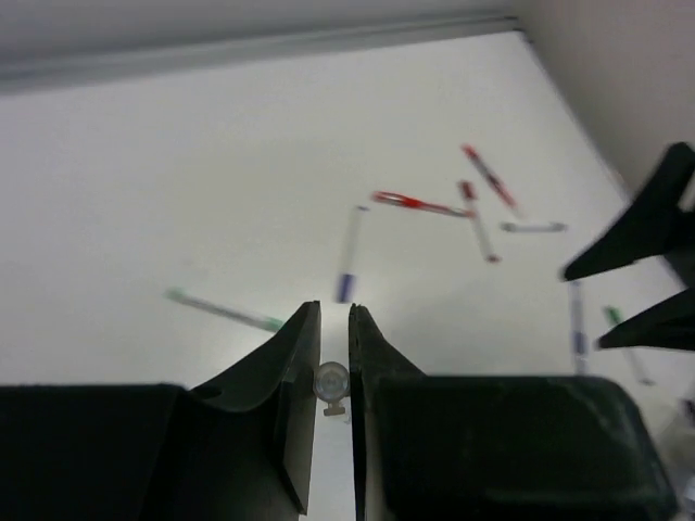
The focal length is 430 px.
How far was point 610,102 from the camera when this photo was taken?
82.3cm

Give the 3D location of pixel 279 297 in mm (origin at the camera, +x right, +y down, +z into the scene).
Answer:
(-75, 39, 445)

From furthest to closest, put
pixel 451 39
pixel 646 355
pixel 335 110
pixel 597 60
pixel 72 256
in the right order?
pixel 597 60 → pixel 451 39 → pixel 646 355 → pixel 335 110 → pixel 72 256

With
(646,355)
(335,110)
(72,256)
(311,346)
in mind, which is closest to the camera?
(311,346)

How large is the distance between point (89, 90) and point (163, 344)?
27.5 centimetres

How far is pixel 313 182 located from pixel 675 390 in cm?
63.4

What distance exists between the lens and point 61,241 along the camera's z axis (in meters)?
0.379

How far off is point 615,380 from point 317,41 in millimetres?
648

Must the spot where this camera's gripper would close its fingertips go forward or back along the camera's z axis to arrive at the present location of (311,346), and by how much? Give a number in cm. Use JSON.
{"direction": "back", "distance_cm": 3.2}

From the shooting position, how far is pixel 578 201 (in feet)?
2.345

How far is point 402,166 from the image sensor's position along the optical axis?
1.889 feet

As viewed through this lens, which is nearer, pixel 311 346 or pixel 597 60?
pixel 311 346

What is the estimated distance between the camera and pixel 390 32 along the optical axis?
0.673 meters

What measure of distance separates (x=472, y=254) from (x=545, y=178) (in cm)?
23.7

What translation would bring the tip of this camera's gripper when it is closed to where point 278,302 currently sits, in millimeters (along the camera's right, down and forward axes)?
(-69, 25, 293)

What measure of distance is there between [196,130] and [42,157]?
14.7cm

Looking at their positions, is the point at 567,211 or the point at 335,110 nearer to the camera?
the point at 335,110

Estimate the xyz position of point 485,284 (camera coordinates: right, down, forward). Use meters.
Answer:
(0.179, 0.032, 0.567)

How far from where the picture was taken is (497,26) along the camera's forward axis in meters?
0.816

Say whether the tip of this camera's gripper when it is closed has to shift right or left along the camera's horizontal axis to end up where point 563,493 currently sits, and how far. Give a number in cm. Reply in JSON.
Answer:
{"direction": "right", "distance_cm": 2.1}

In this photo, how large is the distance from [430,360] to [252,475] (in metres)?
0.453

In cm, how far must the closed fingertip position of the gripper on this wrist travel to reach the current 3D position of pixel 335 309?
31.8

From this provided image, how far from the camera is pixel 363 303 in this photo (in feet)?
1.583

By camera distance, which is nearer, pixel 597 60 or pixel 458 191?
pixel 458 191

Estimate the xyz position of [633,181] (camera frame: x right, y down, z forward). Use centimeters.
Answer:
(56.5, -15.9, 84.4)

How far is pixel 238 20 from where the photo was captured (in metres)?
0.549

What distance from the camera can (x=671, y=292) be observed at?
0.736 meters
